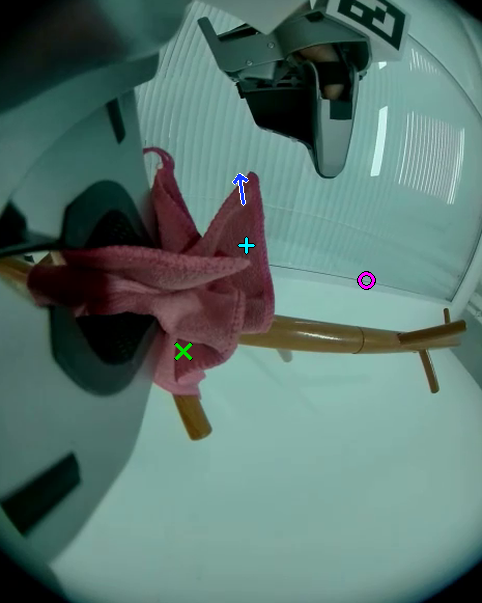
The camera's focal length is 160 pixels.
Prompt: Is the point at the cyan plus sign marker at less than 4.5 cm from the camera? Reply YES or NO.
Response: NO

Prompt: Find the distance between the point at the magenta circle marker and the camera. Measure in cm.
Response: 42.4 cm

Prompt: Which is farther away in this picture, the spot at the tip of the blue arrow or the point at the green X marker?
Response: the spot at the tip of the blue arrow

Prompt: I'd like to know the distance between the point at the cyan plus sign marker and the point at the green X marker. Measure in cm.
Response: 8.1 cm

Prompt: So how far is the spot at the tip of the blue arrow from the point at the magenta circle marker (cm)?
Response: 49.1 cm

